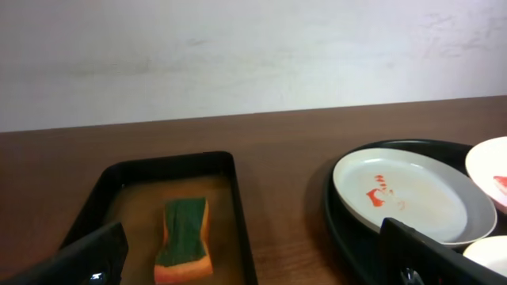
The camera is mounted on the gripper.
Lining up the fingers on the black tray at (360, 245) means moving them 11.8 cm to the right and 15.5 cm down.
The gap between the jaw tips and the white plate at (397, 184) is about 34.8 cm.
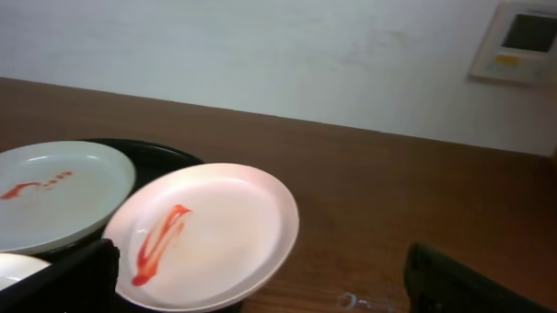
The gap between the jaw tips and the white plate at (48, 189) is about 35.5 cm.
